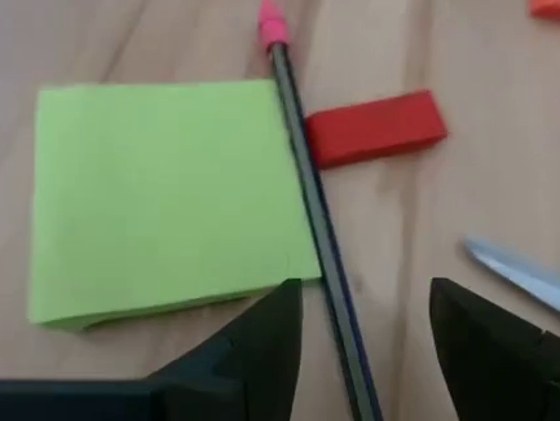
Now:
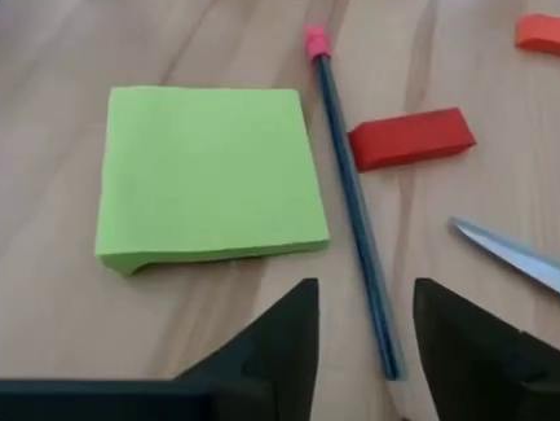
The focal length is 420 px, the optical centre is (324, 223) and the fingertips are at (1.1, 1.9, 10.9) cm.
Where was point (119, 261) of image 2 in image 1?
[63, 323]
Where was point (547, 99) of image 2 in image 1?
out of view
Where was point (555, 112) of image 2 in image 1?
out of view
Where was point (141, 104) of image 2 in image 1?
[76, 110]
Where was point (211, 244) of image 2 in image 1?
[173, 294]
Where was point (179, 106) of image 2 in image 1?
[123, 111]
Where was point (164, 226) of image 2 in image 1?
[116, 275]
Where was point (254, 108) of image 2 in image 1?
[218, 108]
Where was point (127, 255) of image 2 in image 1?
[71, 319]
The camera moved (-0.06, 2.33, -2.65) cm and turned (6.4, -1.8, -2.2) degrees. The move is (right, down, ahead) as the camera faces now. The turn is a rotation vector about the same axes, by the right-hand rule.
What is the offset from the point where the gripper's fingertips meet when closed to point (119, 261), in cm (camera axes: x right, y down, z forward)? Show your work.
In image 1: (63, 323)
Lens distortion: small
Without the rotation = (63, 323) rotated by (-6.4, 1.8, 2.2) degrees = (68, 362)
Parallax in y = 362 - 261 = 101 px
Pixels from centre = 362 - 223 = 139 px
Depth = (focal length * move down - pixels from centre * move ahead) / parallax = (420 * 2.33 - 139 * (-2.65)) / 101 = (978.6 - (-368.35)) / 101 = 1346.95 / 101 = 13.3 cm
Right of the camera = (x - centre x) * depth / focal length = (119 - 324) * 13.3 / 420 = -6.5 cm
Down from the camera = (y - centre y) * depth / focal length = (261 - 223) * 13.3 / 420 = 1.2 cm
From the fingertips = (right, down, depth) - fingertips = (-6.5, 1.2, 13.3) - (1.1, 1.9, 10.9) = (-7.6, -0.7, 2.4) cm
If I closed now, would that point be between the fingertips? no
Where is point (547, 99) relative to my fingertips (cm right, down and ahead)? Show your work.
In image 1: out of view, so can't triangulate
Depth by eye ~ 19.2 cm
Right of the camera = (x - centre x) * depth / focal length = (547 - 324) * 19.2 / 420 = 10.2 cm
Down from the camera = (y - centre y) * depth / focal length = (99 - 223) * 19.2 / 420 = -5.7 cm
From the fingertips = (right, down, depth) - fingertips = (10.2, -5.7, 19.2) - (1.1, 1.9, 10.9) = (9.1, -7.6, 8.3) cm
If I closed now, would that point be between the fingertips? no
